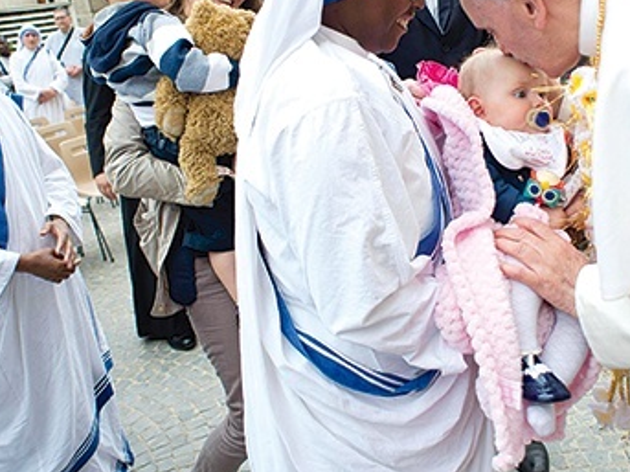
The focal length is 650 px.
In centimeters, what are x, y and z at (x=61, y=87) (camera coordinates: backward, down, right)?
(-956, -218, -369)

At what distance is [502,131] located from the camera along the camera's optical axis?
1.94m

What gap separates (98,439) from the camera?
306 cm

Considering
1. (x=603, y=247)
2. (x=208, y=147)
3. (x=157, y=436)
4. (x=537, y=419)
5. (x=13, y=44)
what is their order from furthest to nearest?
(x=13, y=44), (x=157, y=436), (x=208, y=147), (x=537, y=419), (x=603, y=247)

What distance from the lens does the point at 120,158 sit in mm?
2675

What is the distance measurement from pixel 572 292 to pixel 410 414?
1.62 feet

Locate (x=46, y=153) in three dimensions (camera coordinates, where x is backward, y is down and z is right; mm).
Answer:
(-3099, -391, -1256)

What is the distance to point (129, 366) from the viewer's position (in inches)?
182

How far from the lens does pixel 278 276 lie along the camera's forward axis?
1.71 meters

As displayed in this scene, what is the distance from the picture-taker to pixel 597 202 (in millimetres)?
1277

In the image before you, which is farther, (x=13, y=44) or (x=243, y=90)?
(x=13, y=44)

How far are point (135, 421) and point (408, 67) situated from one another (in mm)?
2567

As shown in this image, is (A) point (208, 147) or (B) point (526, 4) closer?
(B) point (526, 4)

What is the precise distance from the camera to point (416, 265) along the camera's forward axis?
1.54 meters

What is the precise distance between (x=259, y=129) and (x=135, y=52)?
1.23m

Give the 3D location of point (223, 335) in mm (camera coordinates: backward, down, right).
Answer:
(-2584, 382, -354)

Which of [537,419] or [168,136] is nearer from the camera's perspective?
[537,419]

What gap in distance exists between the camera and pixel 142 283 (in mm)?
4181

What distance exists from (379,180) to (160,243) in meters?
1.43

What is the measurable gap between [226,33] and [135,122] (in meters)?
0.63

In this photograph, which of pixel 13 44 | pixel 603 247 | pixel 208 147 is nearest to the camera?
pixel 603 247

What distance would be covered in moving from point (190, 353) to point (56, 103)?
21.4 ft

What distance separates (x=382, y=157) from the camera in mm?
1466
